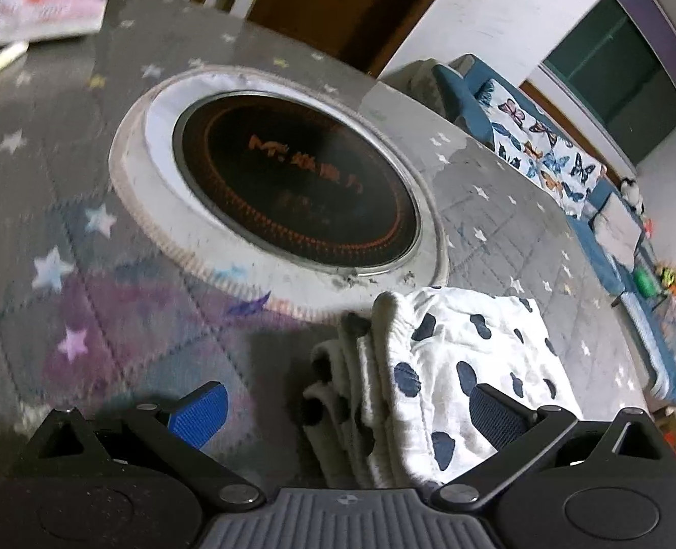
[request] Kindly provide the distance between the star-patterned table cloth @ <42, 222> and the round cooktop @ <296, 186>. (Unit: inches) Return JSON.
[reply] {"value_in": 7.6}
[request] Kindly provide the distance between the point at <45, 433> and the point at <177, 390>. (Unit: inches) Return JSON.
[reply] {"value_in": 3.5}
[request] Kindly provide the distance between the point at <270, 55> and the point at <603, 382>. (Unit: inches) Return JSON.
[reply] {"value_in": 24.2}
[request] Kindly provide the distance between the point at <78, 209> and the point at <583, 59>. (Unit: inches) Return JSON.
[reply] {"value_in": 137.2}
[request] does the round cooktop @ <296, 186> sit closer to the lens than the star-patterned table cloth @ <42, 222> does
Return JSON.
[reply] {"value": false}
[request] Depth reading at the point at <51, 428>? (Unit: inches) Return JSON.
[reply] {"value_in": 2.9}
[request] From where this photo was taken, how far away is the point at <270, 55>? (Unit: inches) Return JSON.
[reply] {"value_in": 17.1}
